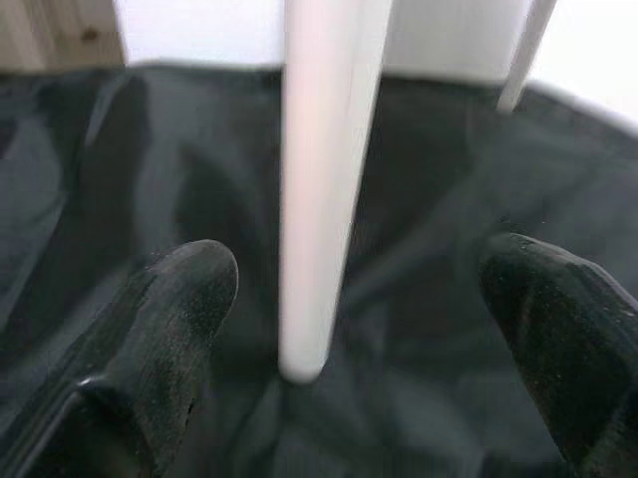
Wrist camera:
- Estimate depth: pixel (x=491, y=256). In inches, please. Answer in JSON.
- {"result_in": 3.7}
- Estimate depth: pixel (x=224, y=286). In inches, please. Answer in JSON.
- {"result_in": 3.6}
- Estimate depth: pixel (x=598, y=383). In inches, please. Answer in JSON.
- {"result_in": 2.4}
- Estimate depth: pixel (x=129, y=375). In inches, please. Answer in JSON.
- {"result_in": 2.2}
- Estimate depth: pixel (x=598, y=344). In inches, please. Answer in JSON.
- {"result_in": 2.4}
- Estimate depth: pixel (x=583, y=430). In inches, please. Answer in JSON.
- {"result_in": 2.6}
